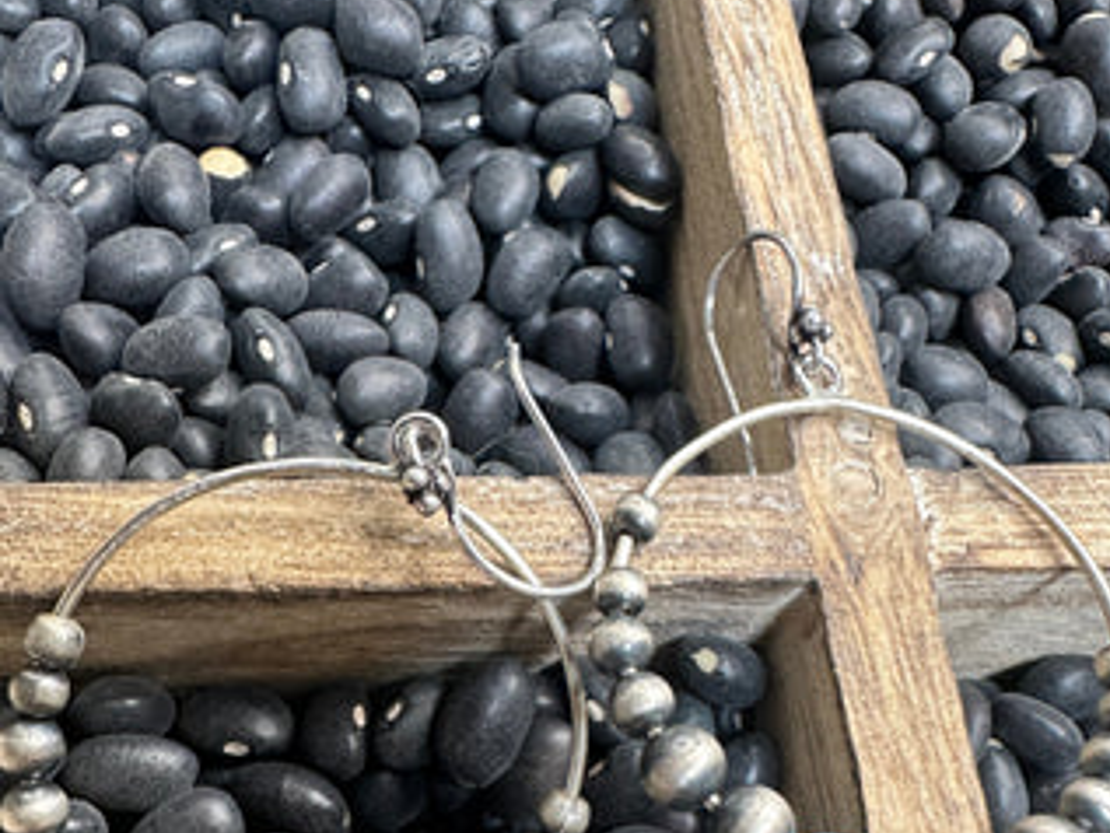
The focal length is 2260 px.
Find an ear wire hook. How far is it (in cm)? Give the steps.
Position in the image: (796, 341)
Edge pixels: (754, 474), (758, 229)
Size in pixels = sqrt((758 - 754)^2 + (474 - 229)^2) = 245 px
Actual size: about 1.9 cm
Distance from the camera = focal length * actual size / size in pixels = 2260 * 1.9 / 245 = 17.5 cm
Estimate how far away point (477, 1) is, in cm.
21.4
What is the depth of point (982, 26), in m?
0.217
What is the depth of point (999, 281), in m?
0.206
